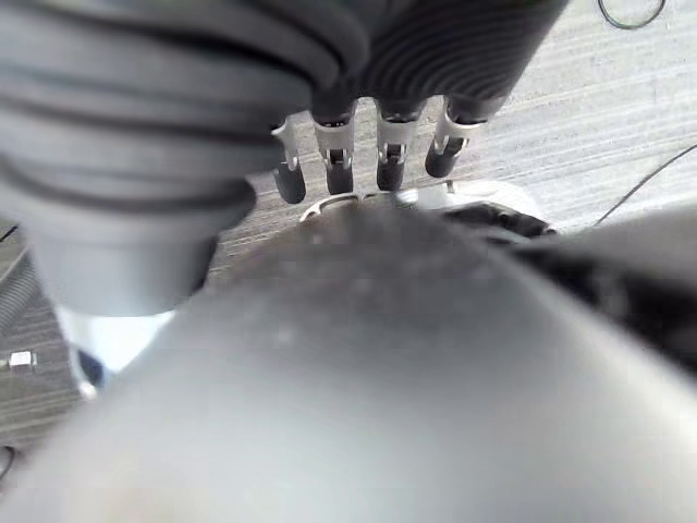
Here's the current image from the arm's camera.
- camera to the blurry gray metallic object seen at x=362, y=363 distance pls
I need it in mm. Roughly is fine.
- ~62 mm.
